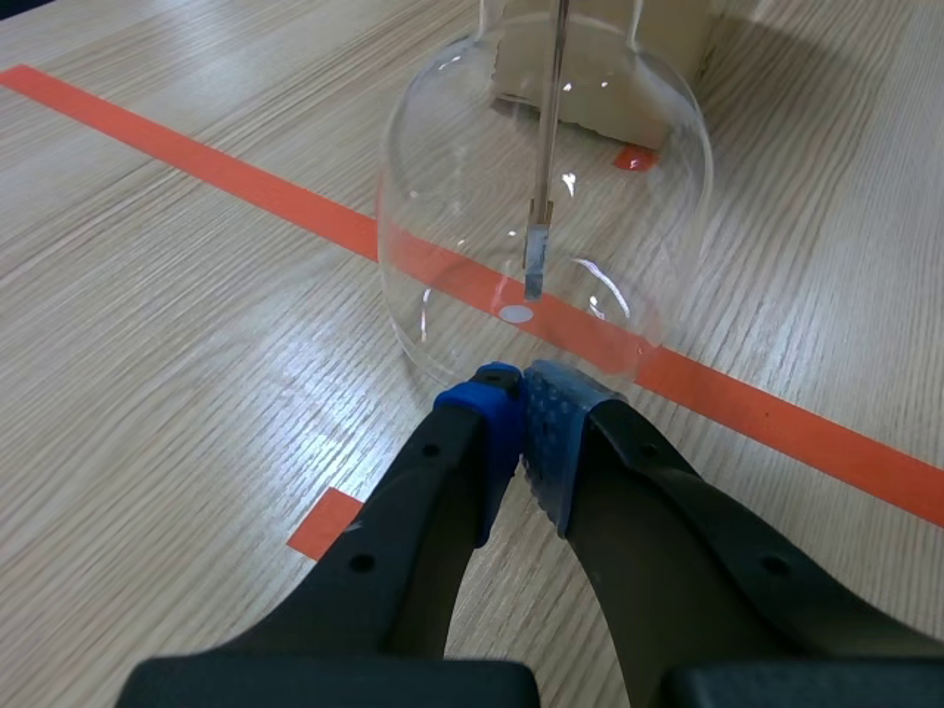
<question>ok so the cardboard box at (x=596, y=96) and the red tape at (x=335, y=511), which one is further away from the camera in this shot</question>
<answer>The cardboard box</answer>
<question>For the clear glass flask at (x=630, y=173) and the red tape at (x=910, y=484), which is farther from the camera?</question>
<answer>The clear glass flask</answer>
